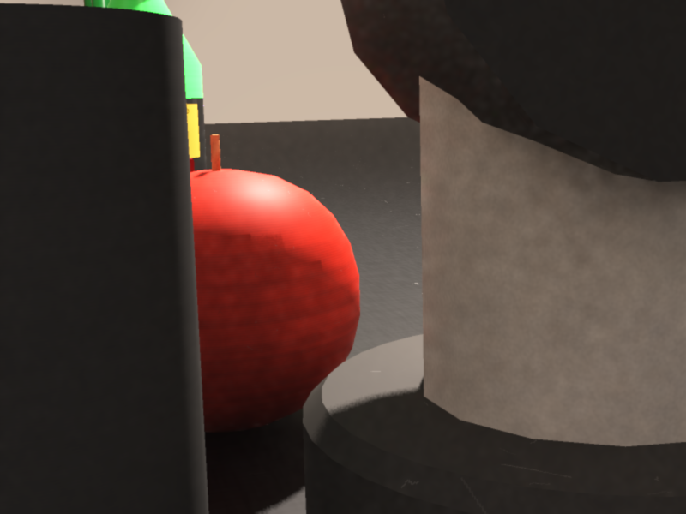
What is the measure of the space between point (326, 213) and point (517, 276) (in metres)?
0.113

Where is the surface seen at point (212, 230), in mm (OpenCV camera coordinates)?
(-34, -7, 241)

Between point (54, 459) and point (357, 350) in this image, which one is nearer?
point (54, 459)

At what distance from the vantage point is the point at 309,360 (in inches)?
9.86

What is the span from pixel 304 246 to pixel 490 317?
9.2 centimetres

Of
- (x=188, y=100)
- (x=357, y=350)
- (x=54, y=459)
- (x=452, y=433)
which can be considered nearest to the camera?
(x=54, y=459)

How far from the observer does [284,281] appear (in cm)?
24.2

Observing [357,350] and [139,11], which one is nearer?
[139,11]

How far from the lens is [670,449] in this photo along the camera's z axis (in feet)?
0.513

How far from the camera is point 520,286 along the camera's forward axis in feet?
0.526

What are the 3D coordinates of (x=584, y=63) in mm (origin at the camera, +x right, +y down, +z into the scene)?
(34, -27, 132)

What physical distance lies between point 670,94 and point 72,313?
93 millimetres

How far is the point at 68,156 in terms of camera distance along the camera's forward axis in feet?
0.455

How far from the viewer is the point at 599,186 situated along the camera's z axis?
15.2cm

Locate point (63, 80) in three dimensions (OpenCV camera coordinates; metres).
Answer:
(-0.041, -0.026, 0.137)

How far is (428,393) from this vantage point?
0.186m

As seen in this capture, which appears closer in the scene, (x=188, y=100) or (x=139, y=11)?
(x=139, y=11)

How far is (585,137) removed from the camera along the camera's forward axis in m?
0.134

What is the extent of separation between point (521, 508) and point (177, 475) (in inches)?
2.32

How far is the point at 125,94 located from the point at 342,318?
0.408 feet

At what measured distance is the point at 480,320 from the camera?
0.167 meters

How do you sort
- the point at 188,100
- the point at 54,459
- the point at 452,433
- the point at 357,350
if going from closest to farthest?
1. the point at 54,459
2. the point at 452,433
3. the point at 357,350
4. the point at 188,100
